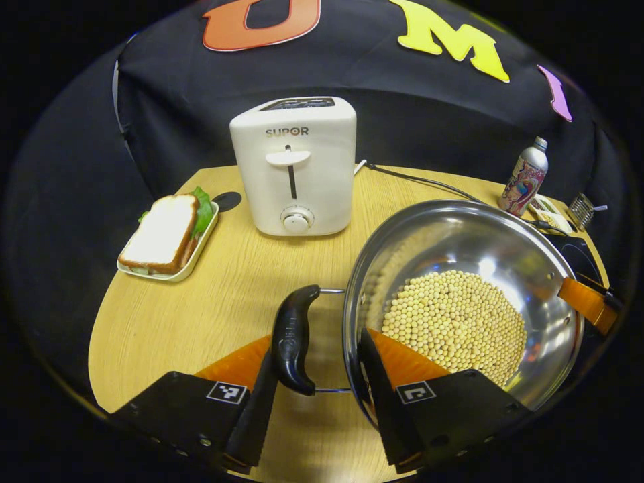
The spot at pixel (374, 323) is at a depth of 16.1 cm.
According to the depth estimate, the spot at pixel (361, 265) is 14.2 cm from the camera.
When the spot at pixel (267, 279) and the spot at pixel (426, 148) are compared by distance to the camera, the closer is the spot at pixel (267, 279).
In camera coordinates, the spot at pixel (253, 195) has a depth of 20.8 cm.
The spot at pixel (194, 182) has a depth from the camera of 36.4 cm.
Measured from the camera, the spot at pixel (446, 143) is 41.5 cm away.
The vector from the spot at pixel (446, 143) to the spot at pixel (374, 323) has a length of 50.8 cm.
